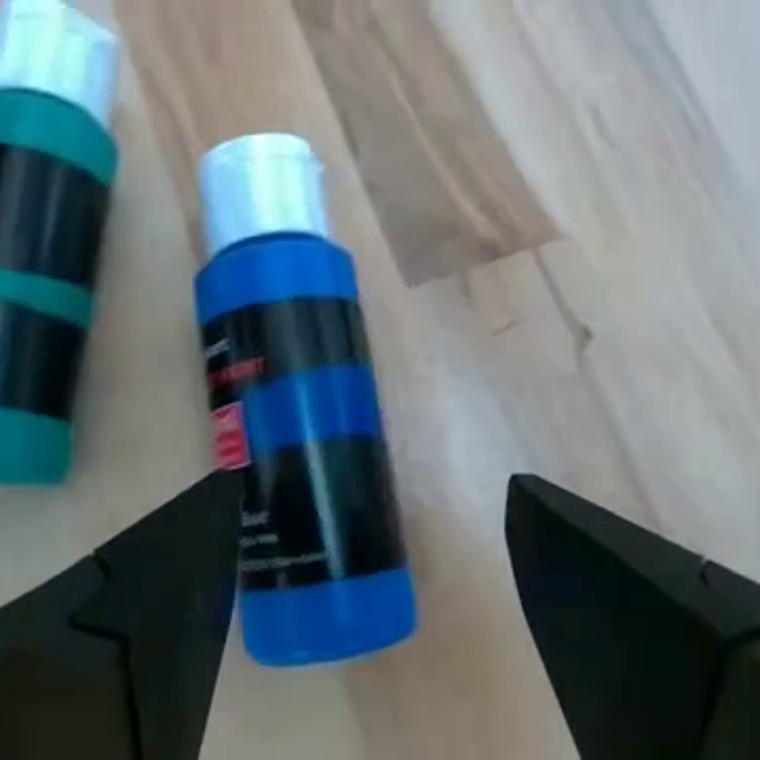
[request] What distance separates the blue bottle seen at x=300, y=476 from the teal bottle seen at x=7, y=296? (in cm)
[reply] 6.3 cm
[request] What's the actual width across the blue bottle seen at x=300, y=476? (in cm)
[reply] Close to 3.1 cm.
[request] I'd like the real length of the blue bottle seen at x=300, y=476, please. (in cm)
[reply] I'd guess 9.9 cm.
